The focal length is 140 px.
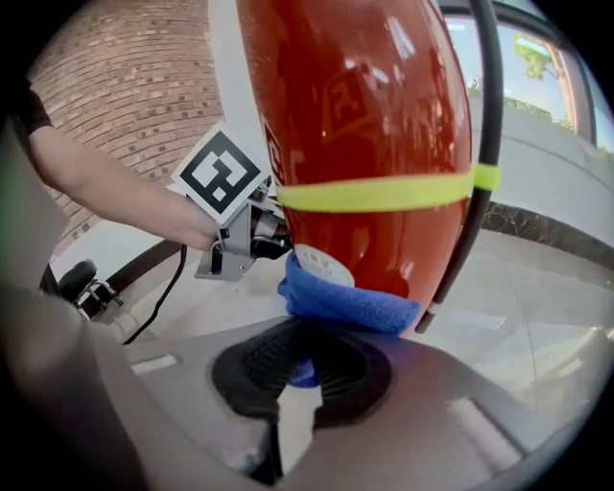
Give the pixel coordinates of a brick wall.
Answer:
(126,77)

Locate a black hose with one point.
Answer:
(490,125)

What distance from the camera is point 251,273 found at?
0.349 meters

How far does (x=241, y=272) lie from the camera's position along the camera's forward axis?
0.563 feet

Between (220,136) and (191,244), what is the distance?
119 millimetres

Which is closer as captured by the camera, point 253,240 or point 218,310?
point 253,240

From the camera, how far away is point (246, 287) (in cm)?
31.0

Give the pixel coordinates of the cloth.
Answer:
[344, 301]

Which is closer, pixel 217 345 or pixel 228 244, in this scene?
pixel 217 345

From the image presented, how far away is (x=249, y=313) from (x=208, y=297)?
136mm

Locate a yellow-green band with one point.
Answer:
[384,191]

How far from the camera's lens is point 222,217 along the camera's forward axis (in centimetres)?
11.5

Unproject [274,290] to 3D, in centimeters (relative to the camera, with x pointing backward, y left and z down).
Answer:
(-29.4, 7.1, 9.7)

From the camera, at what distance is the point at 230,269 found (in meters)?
0.166

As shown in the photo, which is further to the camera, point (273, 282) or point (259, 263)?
point (259, 263)

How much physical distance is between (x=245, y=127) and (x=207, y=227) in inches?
35.01

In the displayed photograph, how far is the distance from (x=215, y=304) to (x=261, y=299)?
11.4 centimetres

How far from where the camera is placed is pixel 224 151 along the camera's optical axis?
9.5cm

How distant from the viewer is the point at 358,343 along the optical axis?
6.5cm

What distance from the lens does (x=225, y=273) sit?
0.166m

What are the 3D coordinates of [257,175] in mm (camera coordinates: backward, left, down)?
(-111, 43, -58)
